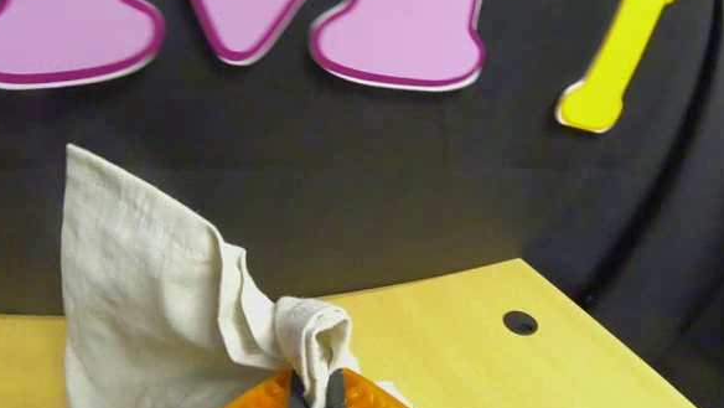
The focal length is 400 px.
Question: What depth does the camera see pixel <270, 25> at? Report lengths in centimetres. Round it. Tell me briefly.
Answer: Approximately 21 centimetres.

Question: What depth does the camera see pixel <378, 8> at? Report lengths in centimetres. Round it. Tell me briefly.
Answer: Approximately 23 centimetres.

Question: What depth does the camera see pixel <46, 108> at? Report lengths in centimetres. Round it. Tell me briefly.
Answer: Approximately 18 centimetres.

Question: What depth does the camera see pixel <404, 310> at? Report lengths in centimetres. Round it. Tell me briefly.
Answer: Approximately 48 centimetres.

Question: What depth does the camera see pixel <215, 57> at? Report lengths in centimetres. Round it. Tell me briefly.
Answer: Approximately 21 centimetres.

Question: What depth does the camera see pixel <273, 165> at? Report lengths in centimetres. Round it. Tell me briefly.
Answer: Approximately 29 centimetres.

